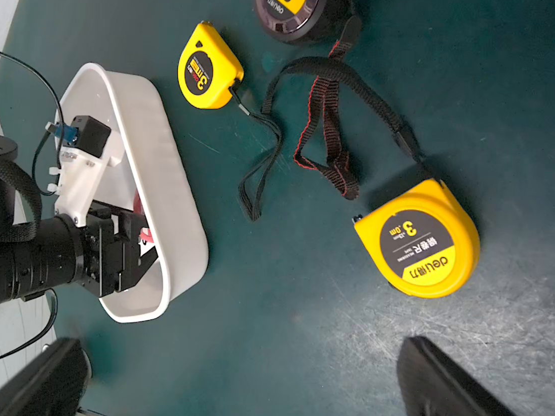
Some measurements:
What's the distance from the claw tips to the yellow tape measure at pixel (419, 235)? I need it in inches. approximately 5.5 inches
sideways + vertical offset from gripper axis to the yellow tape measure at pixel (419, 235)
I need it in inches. right by 4.0 inches, down by 1.1 inches
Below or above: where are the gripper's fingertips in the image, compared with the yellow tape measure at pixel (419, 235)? below
